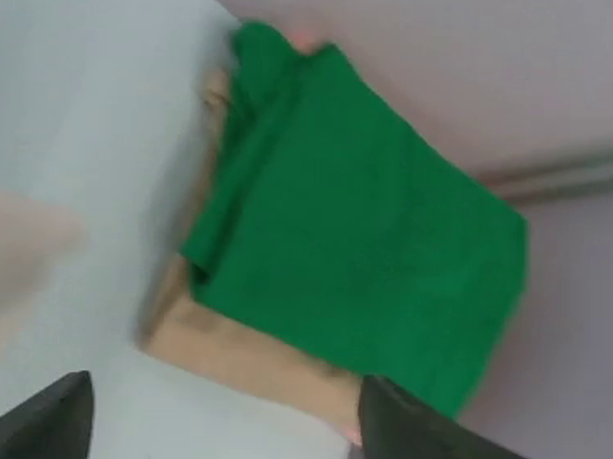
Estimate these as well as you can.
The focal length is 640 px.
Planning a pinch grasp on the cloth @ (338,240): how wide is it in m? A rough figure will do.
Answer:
0.24
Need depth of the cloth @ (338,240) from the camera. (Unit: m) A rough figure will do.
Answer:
0.41
